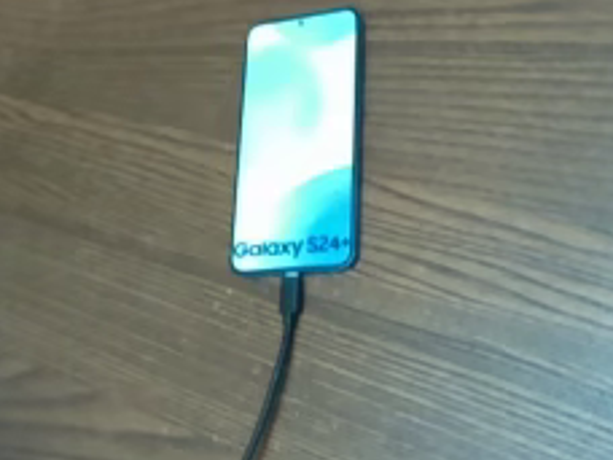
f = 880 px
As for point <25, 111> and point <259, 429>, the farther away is point <25, 111>.
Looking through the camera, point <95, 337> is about 531 mm away.
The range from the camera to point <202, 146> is 539 mm.
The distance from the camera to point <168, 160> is 547 mm.
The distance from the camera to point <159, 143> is 552 mm.
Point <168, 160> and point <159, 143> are 13 mm apart.
